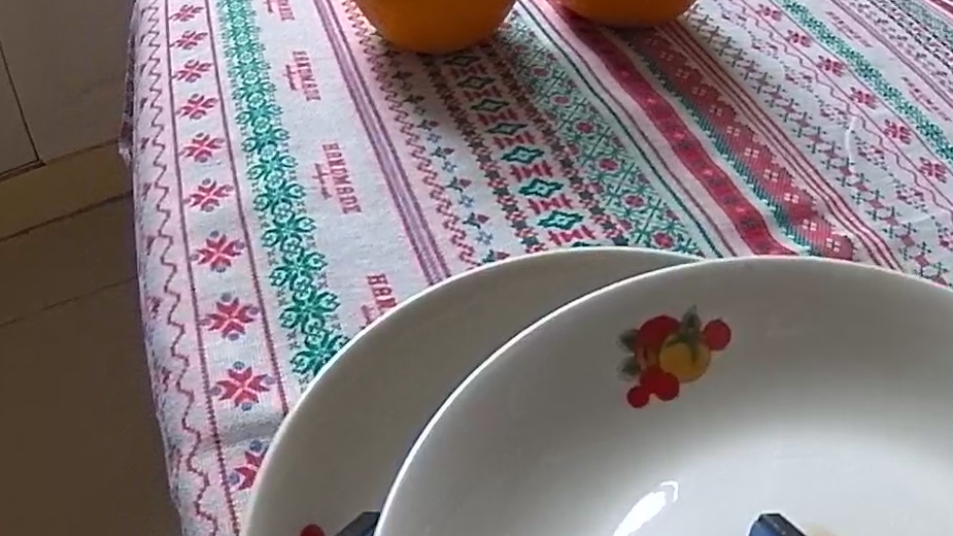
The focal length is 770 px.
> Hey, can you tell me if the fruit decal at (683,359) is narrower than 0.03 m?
Yes
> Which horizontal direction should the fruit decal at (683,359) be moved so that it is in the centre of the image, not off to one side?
left
